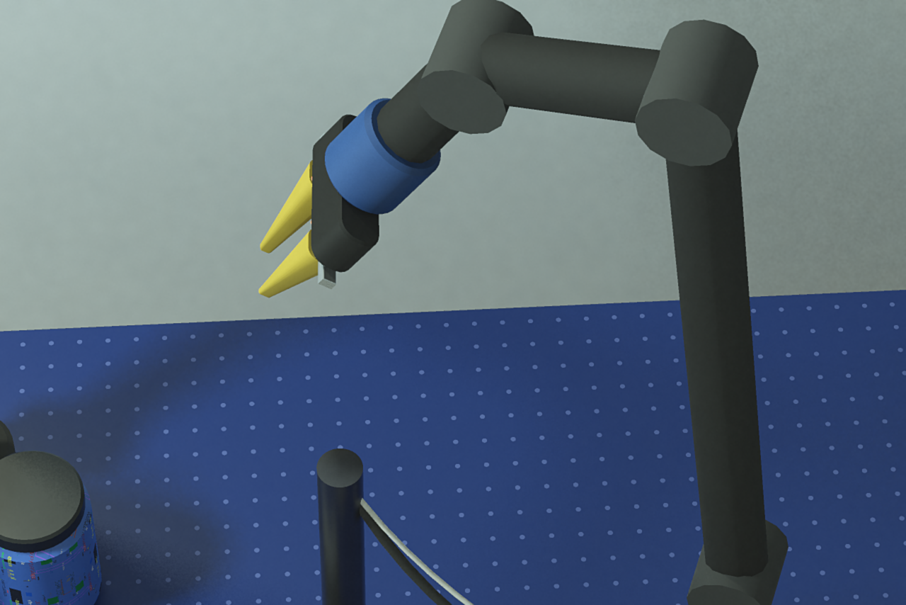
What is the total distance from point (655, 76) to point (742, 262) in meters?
0.155

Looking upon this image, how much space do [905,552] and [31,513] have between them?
0.614m

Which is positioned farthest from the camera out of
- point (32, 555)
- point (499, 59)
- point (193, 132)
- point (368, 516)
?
point (193, 132)

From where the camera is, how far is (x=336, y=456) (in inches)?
75.10

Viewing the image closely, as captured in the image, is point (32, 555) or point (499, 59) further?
point (32, 555)

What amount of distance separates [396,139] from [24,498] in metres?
0.457

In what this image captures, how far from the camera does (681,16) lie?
2.586 m

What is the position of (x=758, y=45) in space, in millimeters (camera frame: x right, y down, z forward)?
(251, -211, 2622)

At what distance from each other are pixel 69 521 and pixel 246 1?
57.6 cm

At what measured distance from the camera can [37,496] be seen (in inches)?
83.80

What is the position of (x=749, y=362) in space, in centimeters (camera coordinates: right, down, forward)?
(17.2, 3.5, 185.0)

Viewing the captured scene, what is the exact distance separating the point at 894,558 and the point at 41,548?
23.57 inches

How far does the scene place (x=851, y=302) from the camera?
2.378 m

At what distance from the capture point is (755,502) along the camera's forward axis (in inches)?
76.90

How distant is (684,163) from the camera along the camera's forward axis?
1.686m

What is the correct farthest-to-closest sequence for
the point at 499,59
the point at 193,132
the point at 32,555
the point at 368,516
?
the point at 193,132
the point at 32,555
the point at 368,516
the point at 499,59

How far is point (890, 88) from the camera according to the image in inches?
105.43

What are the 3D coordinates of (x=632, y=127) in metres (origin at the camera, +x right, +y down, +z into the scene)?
(0.152, -0.148, 2.697)

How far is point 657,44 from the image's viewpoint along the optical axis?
2613mm

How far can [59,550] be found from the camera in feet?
6.972

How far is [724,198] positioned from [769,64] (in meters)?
0.936

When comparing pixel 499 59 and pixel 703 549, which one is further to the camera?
pixel 703 549
